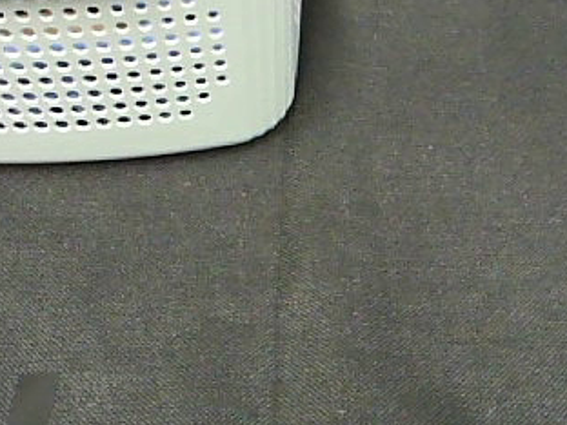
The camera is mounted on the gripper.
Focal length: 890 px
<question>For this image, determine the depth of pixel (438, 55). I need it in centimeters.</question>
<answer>50.5 centimeters.</answer>
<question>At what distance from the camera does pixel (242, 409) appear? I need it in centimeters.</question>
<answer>38.3 centimeters.</answer>
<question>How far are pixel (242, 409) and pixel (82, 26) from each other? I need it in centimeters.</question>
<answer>18.1 centimeters.</answer>
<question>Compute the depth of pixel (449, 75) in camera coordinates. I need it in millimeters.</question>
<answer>494 millimeters.</answer>
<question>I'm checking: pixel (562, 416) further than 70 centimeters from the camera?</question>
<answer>No.</answer>
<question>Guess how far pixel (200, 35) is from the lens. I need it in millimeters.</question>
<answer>408 millimeters.</answer>
